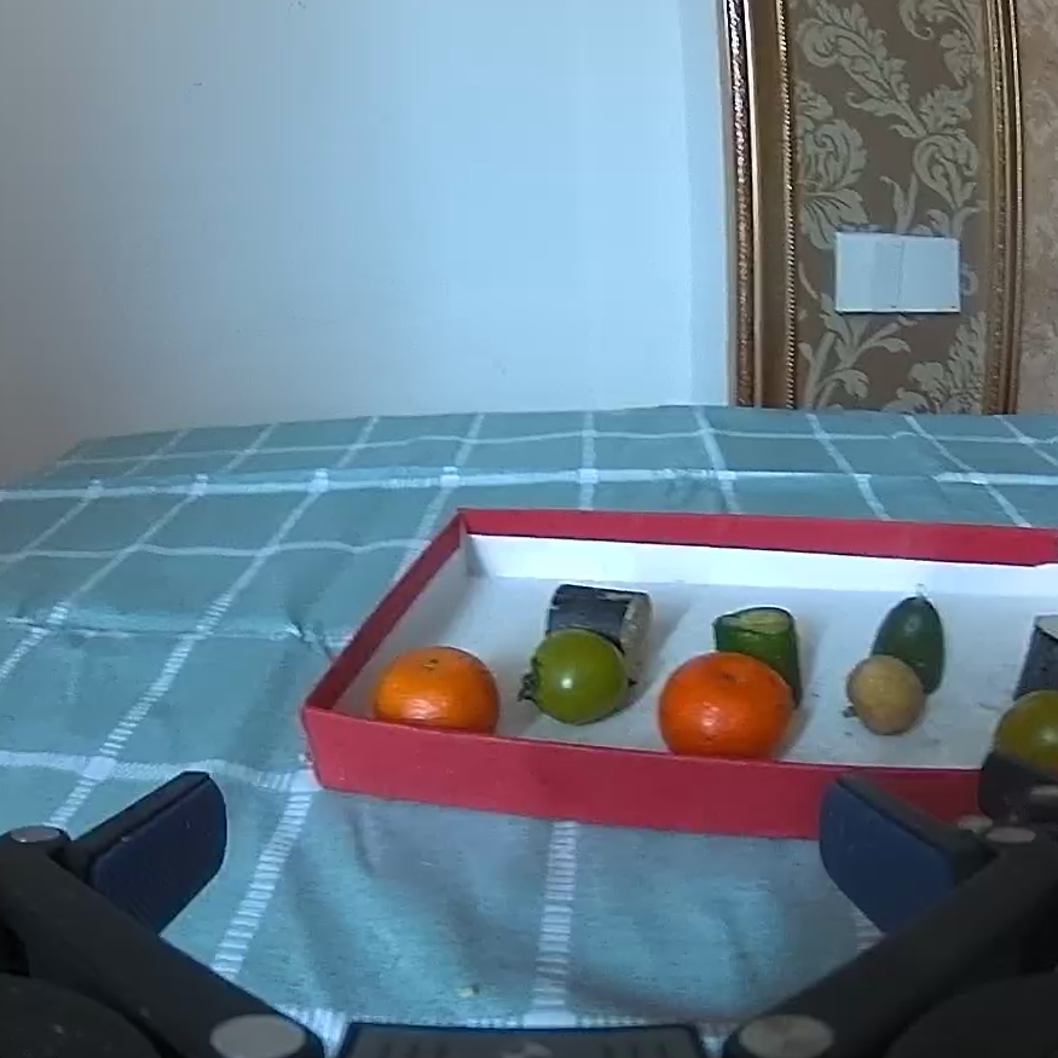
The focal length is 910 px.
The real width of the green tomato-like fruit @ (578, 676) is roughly 4 centimetres.
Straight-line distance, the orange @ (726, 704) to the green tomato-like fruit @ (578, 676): 5 centimetres.
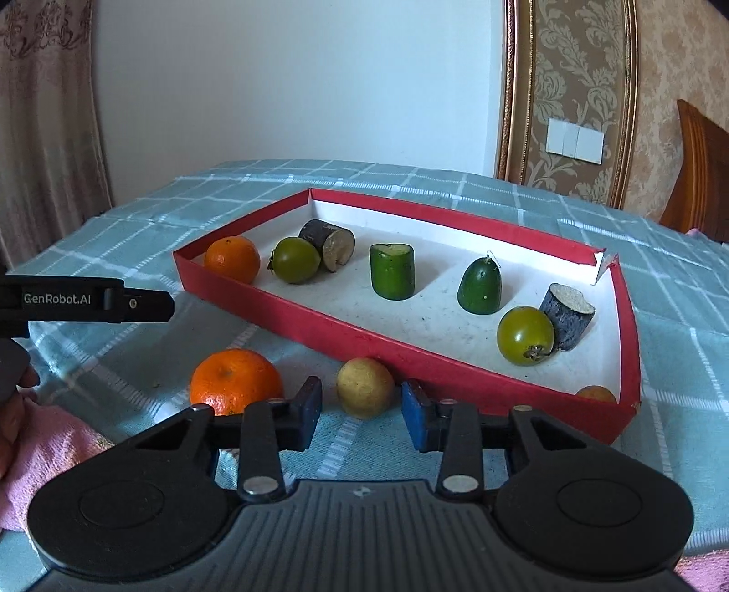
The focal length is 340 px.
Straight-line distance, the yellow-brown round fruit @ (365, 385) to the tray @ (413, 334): 8 centimetres.
